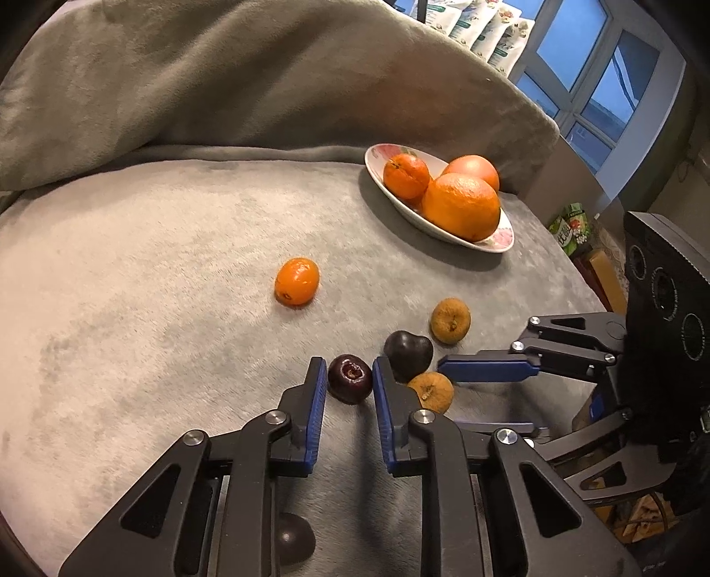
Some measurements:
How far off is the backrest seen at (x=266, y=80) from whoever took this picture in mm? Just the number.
186
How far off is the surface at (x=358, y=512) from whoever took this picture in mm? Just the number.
92
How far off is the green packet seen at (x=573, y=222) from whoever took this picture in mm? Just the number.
595
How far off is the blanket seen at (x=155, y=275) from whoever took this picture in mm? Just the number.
130
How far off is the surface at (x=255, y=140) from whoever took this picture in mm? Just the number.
237
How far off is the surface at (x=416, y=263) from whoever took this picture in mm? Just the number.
209
